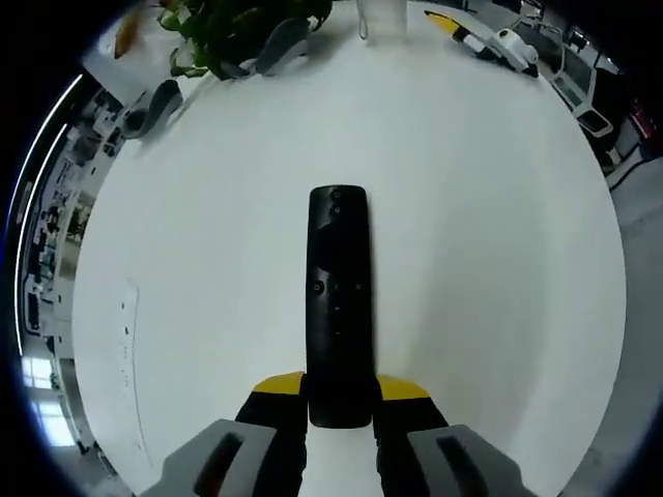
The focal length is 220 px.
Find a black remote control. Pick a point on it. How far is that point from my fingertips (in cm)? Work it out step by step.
Where the fingertips would meet: pixel (338, 349), depth ~ 12.4 cm
Black remote control: pixel (342, 383), depth ~ 10.1 cm
Ahead = object depth - fingertip depth = 10.1 - 12.4 = -2.3 cm
Right of the fingertips ~ 0.2 cm
Down from the fingertips ~ 1.1 cm
Distance = sqrt(ahead**2 + right**2 + down**2) = sqrt((-2.3)**2 + 0.2**2 + 1.1**2) = 2.6 cm
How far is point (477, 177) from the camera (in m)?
0.14
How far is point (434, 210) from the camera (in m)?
0.14
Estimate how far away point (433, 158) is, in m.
0.15
